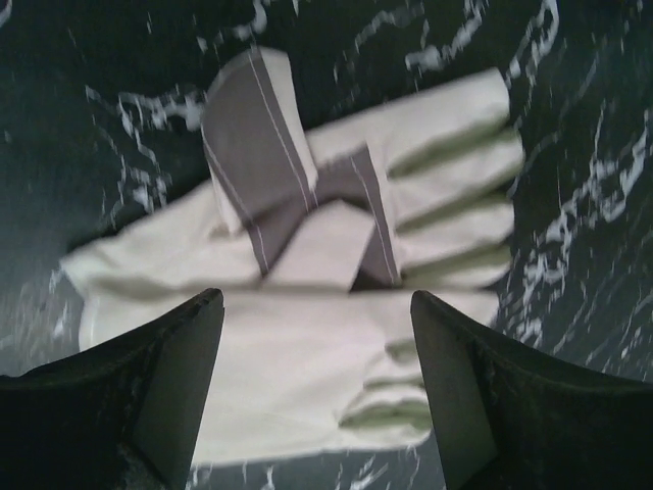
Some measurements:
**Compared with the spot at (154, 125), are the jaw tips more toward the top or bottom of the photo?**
bottom

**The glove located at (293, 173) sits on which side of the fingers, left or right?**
left

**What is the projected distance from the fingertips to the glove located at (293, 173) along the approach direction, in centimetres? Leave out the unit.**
7.2

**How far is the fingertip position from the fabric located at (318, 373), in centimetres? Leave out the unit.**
11.4

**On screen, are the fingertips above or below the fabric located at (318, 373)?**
above

